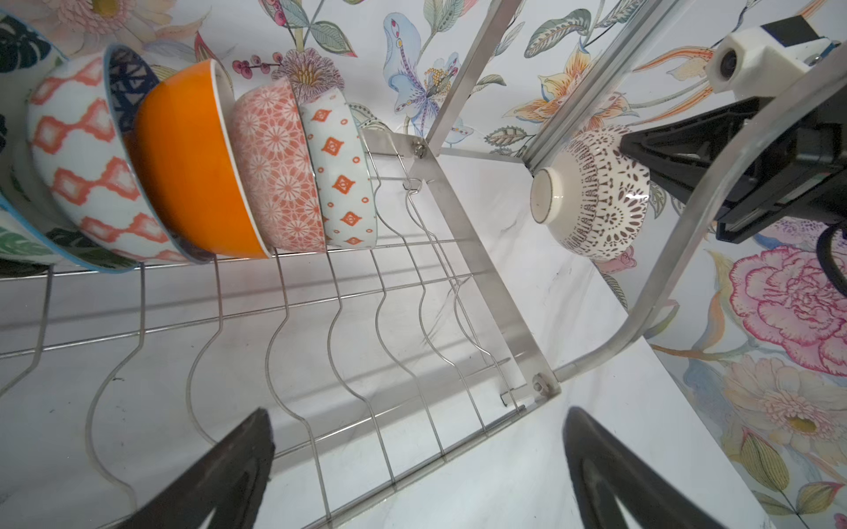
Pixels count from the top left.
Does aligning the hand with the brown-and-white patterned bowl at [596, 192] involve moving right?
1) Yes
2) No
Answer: 1)
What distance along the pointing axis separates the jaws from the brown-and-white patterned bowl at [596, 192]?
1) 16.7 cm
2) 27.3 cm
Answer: 1)
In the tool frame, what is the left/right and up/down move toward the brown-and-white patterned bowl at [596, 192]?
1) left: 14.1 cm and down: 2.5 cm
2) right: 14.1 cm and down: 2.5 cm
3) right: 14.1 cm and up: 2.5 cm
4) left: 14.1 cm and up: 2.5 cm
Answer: 3)
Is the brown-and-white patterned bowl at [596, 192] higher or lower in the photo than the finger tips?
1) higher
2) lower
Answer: 1)
